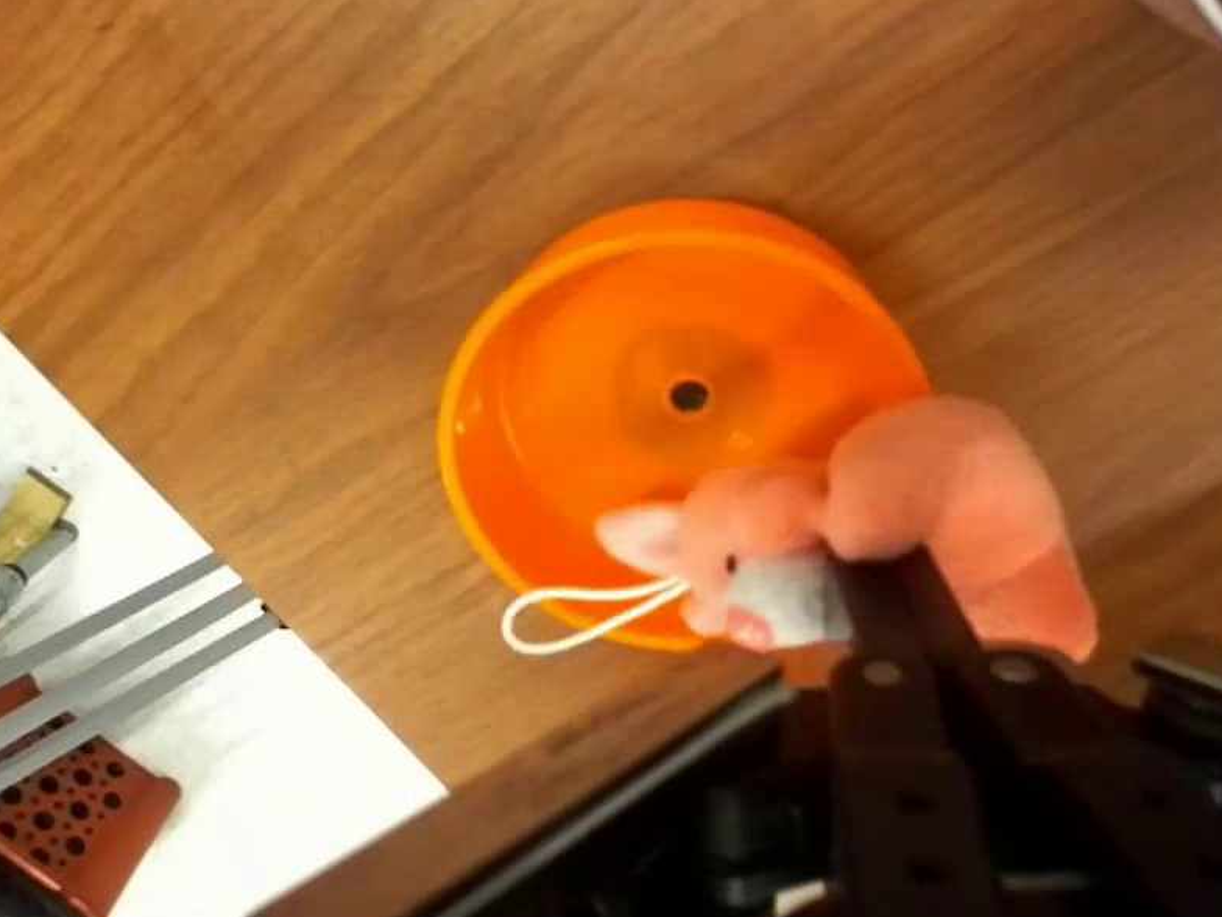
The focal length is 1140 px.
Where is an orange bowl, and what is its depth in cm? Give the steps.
Pixel: (630, 293)
Edge pixels: (449, 501), (843, 257)
Size in pixels = √((843 − 449)² + (501 − 257)²) = 463 px
Real size ≈ 8.4 cm
Distance = focal length × real size ÷ size in pixels = 1140 × 8.4 ÷ 463 = 20.7 cm
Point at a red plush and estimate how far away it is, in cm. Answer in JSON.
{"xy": [964, 490], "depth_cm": 16.6}
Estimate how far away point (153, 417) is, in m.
0.254
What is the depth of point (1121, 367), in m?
0.216
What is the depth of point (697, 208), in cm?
20.2
